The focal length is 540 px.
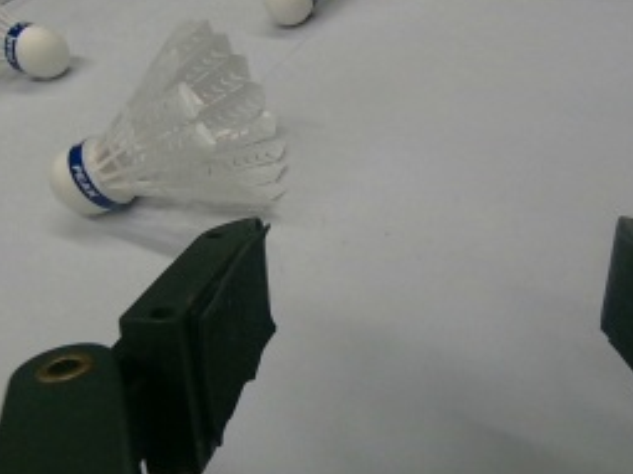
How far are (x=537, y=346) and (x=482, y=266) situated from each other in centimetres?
3.0

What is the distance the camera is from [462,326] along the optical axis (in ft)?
0.471

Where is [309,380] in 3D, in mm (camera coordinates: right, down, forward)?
(-1, 38, 144)

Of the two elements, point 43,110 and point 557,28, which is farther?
point 43,110

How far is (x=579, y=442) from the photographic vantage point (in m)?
0.116

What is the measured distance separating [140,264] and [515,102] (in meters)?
0.152

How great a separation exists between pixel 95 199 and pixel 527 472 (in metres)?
0.162

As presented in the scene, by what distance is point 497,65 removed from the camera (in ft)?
0.749

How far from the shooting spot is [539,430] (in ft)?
0.393

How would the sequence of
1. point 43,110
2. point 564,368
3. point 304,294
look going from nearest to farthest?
point 564,368, point 304,294, point 43,110

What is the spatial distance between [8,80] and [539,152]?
0.285 metres

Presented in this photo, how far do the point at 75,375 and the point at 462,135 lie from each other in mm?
166

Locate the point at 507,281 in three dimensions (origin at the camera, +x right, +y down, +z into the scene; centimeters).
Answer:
(5.6, 1.3, 15.0)

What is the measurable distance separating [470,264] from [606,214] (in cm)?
4.8

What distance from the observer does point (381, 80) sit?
23.8 centimetres

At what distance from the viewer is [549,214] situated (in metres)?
0.164

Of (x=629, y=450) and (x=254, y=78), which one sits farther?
(x=254, y=78)

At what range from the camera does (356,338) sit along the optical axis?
0.490ft

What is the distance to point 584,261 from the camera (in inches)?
5.86

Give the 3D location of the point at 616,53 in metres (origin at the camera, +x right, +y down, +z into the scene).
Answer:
(0.130, -0.080, 0.217)

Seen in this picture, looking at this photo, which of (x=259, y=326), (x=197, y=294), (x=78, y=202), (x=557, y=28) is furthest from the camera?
(x=557, y=28)

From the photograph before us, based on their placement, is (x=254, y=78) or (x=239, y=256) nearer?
(x=239, y=256)

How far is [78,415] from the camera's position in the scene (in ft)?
0.206
